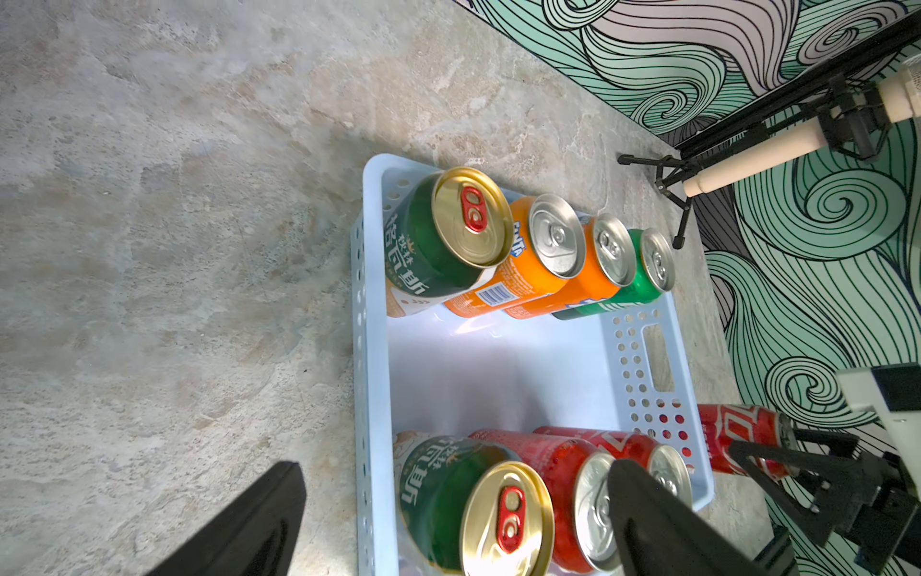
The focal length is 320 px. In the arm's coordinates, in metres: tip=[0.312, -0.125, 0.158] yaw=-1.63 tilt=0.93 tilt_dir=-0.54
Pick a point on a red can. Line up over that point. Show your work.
Red can: at (571, 464)
Where the gripper would land: (375, 451)
Gap right in the picture ≈ 0.106 m
Gap up in the picture ≈ -0.011 m
Picture right, in the arm's axes = (cos(yaw), sin(yaw)) = (cos(-1.63), sin(-1.63)) = (-0.059, -0.998)
Picture up, in the arm's axes = (-sin(yaw), cos(yaw)) = (0.998, -0.059)
Move = gap right × picture right + gap up × picture up = 0.106 × (-0.059, -0.998) + (-0.011) × (0.998, -0.059) = (-0.017, -0.105) m
Target = tip + move = (0.312, -0.125) + (-0.017, -0.105) = (0.295, -0.230) m
Distance to move = √((-0.017)² + (-0.105)²) = 0.106 m
Lined up before moving (within 0.02 m)? 0.106 ≥ 0.02, so no
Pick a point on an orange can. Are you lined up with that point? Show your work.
Orange can: at (545, 260)
Where the gripper would land: (375, 451)
Gap right in the picture ≈ 0.088 m
Gap up in the picture ≈ 0.098 m
Picture right, in the arm's axes = (cos(yaw), sin(yaw)) = (cos(-1.63), sin(-1.63)) = (-0.059, -0.998)
Picture up, in the arm's axes = (-sin(yaw), cos(yaw)) = (0.998, -0.059)
Move = gap right × picture right + gap up × picture up = 0.088 × (-0.059, -0.998) + 0.098 × (0.998, -0.059) = (0.093, -0.094) m
Target = tip + move = (0.312, -0.125) + (0.093, -0.094) = (0.405, -0.219) m
Distance to move = √(0.093² + (-0.094)²) = 0.132 m
Lined up (within 0.02 m)? 0.132 ≥ 0.02, so no
